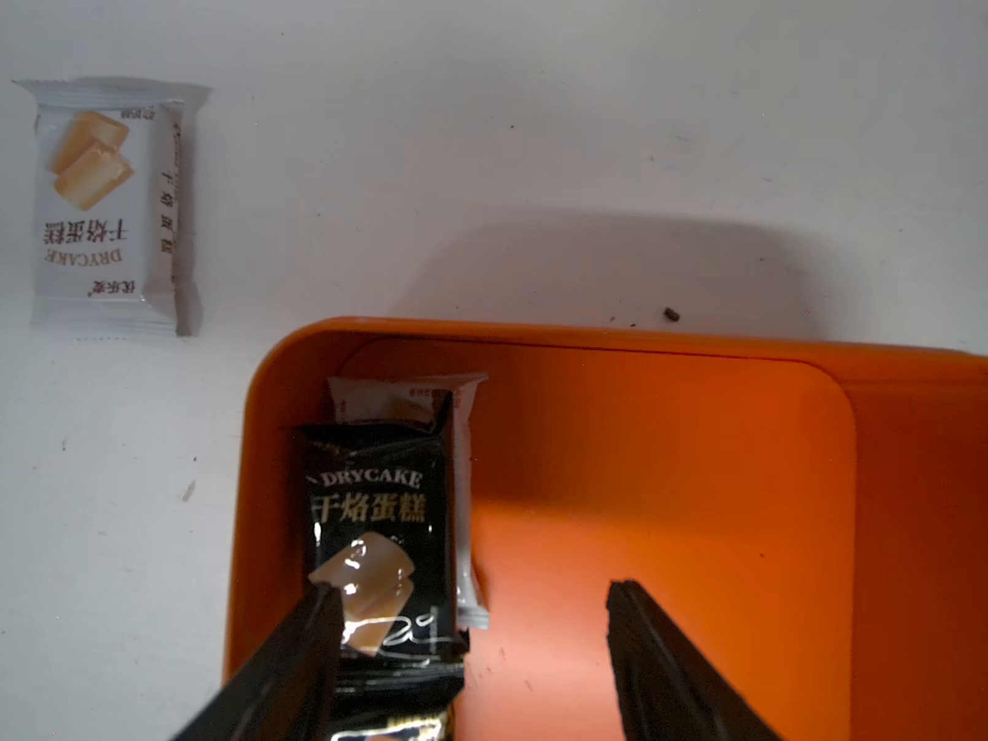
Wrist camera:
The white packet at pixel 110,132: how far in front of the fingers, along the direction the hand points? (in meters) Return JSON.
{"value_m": 0.100}
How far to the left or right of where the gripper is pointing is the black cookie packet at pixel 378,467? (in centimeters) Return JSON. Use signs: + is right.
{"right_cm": -2.7}
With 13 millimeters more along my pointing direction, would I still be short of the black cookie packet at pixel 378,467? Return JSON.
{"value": true}
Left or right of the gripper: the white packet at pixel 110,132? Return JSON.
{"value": "left"}
